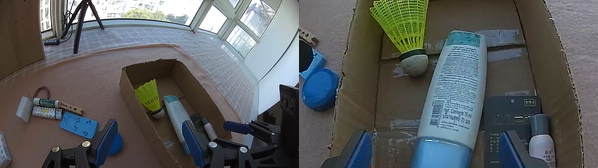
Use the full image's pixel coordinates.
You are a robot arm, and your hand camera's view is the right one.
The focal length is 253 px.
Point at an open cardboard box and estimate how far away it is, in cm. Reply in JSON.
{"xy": [351, 72], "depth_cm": 21.3}
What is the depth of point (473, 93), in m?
0.202
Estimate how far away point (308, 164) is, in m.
0.234
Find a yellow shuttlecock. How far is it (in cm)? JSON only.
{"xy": [406, 23], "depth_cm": 24.0}
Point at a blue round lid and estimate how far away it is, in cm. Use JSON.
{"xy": [318, 90], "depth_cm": 26.2}
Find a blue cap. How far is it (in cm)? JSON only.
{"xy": [441, 161], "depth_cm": 17.7}
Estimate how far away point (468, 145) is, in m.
0.183
